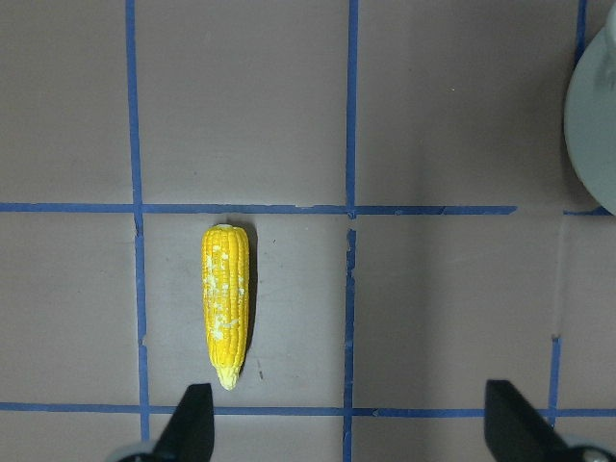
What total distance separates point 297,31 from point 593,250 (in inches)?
15.94

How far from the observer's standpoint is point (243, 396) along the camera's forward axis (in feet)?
1.709

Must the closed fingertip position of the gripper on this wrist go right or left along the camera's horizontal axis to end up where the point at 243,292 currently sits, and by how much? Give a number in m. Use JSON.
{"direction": "left", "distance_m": 0.086}

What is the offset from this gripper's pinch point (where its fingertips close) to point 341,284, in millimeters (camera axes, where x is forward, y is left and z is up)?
(343, -21, -3)

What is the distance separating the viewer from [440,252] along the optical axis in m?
0.498

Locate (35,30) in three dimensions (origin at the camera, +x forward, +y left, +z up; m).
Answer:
(0.473, 0.296, 0.214)

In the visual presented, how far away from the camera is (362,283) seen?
0.503 m

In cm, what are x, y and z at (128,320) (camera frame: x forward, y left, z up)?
(51.0, 21.1, -10.4)

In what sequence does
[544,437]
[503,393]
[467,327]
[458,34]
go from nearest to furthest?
[544,437]
[503,393]
[458,34]
[467,327]

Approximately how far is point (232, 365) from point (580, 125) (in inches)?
17.62

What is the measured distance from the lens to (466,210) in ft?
1.614

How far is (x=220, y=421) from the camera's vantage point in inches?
20.64

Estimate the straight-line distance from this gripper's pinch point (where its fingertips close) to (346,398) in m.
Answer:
0.385

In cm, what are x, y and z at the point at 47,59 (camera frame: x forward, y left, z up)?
(47.6, 28.4, 18.4)

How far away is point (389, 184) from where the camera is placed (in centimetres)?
48.9

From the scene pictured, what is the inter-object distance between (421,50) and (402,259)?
226 millimetres

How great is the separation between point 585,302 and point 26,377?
651 mm

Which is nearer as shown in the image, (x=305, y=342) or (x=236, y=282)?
(x=236, y=282)

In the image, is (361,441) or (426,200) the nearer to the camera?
(426,200)

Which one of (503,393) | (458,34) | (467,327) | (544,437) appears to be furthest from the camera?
(467,327)

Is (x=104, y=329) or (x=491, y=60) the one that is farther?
(x=104, y=329)

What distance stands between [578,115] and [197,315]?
463 mm

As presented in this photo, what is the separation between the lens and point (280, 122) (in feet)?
1.583

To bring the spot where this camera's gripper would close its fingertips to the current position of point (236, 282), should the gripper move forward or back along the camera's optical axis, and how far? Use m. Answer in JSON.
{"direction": "forward", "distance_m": 0.311}

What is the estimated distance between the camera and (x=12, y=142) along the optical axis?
48.7 cm

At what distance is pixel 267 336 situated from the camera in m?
0.512

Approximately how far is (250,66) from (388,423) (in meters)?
0.432
